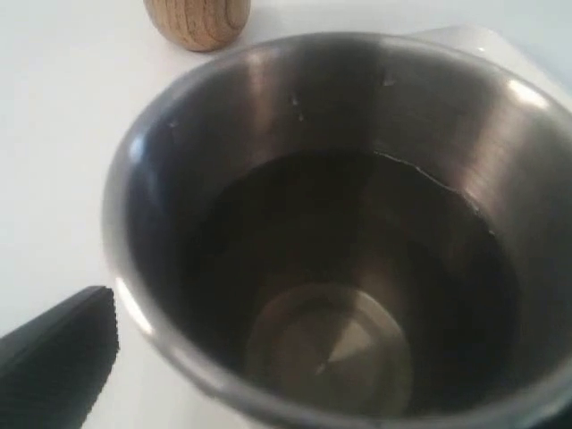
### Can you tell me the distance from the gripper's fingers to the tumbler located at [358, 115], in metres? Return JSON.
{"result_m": 0.056}

